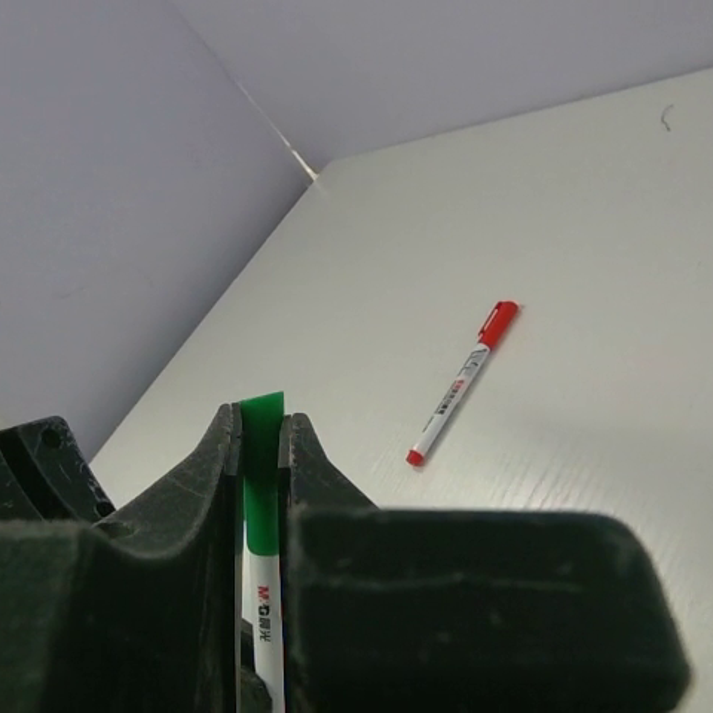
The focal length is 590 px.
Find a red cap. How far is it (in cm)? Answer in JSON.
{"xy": [493, 330], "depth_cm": 41.5}
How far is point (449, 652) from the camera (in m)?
0.03
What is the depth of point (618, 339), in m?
0.35
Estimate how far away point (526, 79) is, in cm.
56.9
